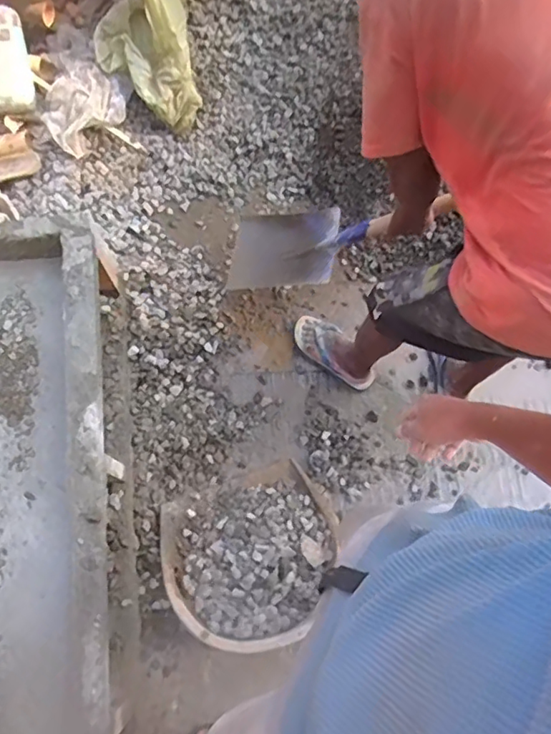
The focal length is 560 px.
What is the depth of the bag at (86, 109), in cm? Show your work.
Endpoints: (117, 75), (73, 156)
Real span ≈ 26.0 cm
Span in the image = √((117 - 73)² + (156 - 75)²) = 92 px
Distance from the camera = focal length × real span / span in the image = 560 × 26.0 / 92 = 158.3 cm
